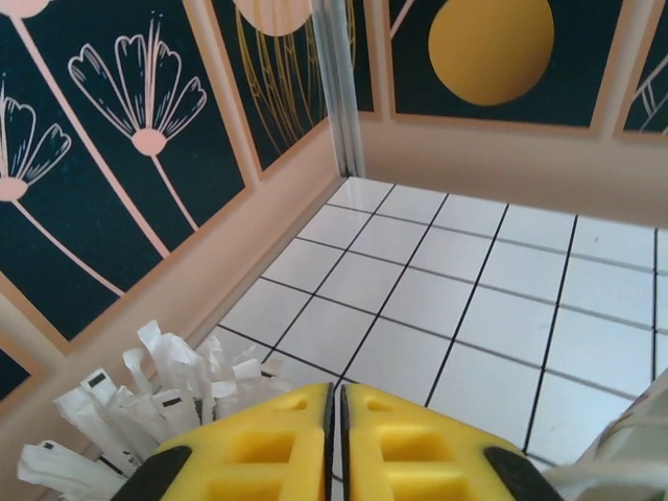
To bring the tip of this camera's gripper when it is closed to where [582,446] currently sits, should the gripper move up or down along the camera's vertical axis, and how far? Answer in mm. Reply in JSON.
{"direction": "down", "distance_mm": 149}

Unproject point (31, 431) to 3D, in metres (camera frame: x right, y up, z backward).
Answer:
(-0.310, -0.185, -0.422)

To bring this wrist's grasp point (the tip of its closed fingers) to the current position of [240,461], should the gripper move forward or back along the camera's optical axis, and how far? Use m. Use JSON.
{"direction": "back", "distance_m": 0.023}

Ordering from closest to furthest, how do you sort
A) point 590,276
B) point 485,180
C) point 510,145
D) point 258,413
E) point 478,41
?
point 258,413
point 590,276
point 478,41
point 510,145
point 485,180

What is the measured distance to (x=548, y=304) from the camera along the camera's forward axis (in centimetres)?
51.5

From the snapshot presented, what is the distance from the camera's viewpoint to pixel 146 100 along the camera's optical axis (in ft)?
1.477

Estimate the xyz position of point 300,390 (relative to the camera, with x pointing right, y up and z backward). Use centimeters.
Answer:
(-0.7, -2.8, -8.5)

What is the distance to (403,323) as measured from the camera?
1.733 ft

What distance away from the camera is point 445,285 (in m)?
0.565

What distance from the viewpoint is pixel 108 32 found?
399 millimetres

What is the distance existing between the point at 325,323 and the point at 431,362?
14.7 centimetres

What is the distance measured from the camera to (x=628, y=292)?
508 millimetres

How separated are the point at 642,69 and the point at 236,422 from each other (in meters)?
0.678

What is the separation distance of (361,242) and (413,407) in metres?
0.583

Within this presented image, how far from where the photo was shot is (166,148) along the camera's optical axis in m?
0.486

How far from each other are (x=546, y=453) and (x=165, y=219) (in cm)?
48.4

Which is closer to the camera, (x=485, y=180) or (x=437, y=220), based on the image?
(x=437, y=220)

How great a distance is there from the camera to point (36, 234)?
38.4 centimetres

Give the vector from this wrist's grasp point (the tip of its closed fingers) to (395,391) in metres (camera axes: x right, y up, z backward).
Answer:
(0.069, -0.121, -0.365)

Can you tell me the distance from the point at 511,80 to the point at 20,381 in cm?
72.8

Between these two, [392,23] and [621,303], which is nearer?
[621,303]

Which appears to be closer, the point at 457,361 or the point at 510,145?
the point at 457,361

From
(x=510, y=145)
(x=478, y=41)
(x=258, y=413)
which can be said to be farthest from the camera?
(x=510, y=145)

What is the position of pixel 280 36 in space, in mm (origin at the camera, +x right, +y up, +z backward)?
(-77, 322, -610)

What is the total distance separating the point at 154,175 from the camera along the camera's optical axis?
0.482m

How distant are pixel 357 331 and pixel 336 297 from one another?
0.066m

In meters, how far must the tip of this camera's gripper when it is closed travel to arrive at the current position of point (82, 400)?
0.223
